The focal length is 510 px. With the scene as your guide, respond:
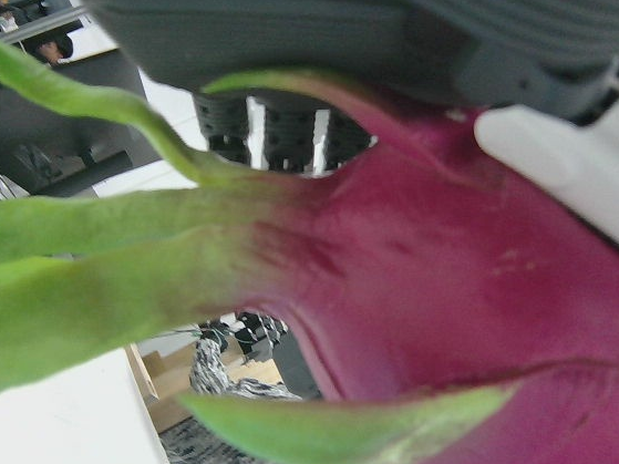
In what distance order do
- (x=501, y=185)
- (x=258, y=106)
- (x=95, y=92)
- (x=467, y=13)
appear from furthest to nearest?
(x=95, y=92) → (x=258, y=106) → (x=501, y=185) → (x=467, y=13)

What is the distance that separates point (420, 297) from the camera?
0.332 feet

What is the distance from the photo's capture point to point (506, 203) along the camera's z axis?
97 millimetres

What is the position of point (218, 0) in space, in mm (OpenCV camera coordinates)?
(-14, -36, 81)

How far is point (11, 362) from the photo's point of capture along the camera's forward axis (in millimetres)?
114

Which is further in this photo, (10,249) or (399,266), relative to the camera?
(10,249)

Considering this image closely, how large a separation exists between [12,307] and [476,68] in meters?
0.106

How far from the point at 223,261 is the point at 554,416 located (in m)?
0.072

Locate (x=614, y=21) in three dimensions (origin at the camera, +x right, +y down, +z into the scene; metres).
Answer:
(0.040, -0.028, 0.069)

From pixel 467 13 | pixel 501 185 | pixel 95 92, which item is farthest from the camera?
pixel 95 92

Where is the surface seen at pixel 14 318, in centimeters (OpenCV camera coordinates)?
(-6.5, 1.9, 11.1)

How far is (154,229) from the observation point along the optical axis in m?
0.128

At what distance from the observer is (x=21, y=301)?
0.111 m

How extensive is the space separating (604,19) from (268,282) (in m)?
0.075

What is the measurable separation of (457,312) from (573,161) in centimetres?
3.4

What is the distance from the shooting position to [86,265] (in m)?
0.114

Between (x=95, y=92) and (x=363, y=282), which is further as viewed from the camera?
(x=95, y=92)

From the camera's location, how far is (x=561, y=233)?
0.095 meters

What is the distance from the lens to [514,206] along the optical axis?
97 mm

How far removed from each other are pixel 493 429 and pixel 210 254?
67 millimetres

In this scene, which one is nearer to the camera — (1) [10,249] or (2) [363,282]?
(2) [363,282]

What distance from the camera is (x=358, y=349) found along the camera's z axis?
10.7cm
